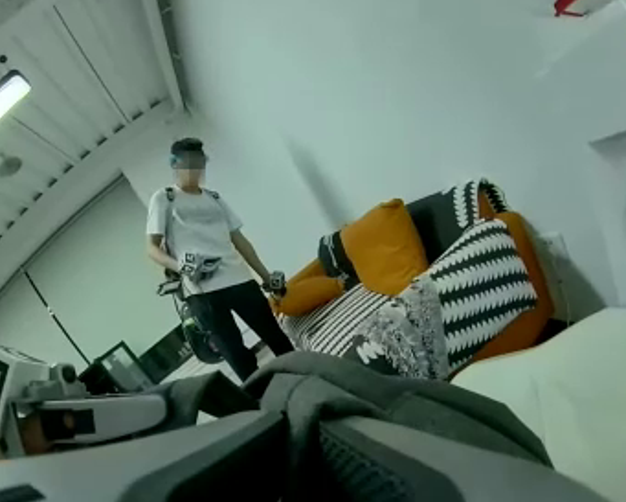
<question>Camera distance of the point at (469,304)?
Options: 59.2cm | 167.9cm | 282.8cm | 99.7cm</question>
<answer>59.2cm</answer>
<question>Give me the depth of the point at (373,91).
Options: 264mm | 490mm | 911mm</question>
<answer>911mm</answer>
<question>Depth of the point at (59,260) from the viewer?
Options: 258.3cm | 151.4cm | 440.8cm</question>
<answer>258.3cm</answer>
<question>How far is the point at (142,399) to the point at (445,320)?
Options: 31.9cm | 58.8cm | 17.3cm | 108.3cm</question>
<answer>58.8cm</answer>
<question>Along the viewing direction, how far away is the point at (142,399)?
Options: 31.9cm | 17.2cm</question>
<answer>17.2cm</answer>
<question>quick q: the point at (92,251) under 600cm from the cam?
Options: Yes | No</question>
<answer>Yes</answer>
